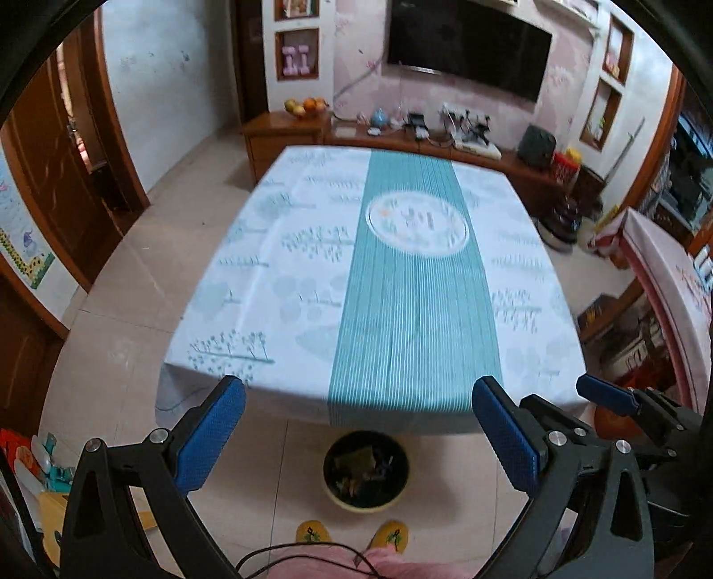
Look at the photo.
true distance point <430, 73> to the round printed medallion seen at <416, 221> (inches):
65
estimated 3D distance, point <296, 108> to point <404, 270> (inches):
59
the table seen at <232, 249> observed depth (inches):
18
closer to camera (point <327, 487> vs the wooden sideboard seen at <284, 129>):
point <327, 487>
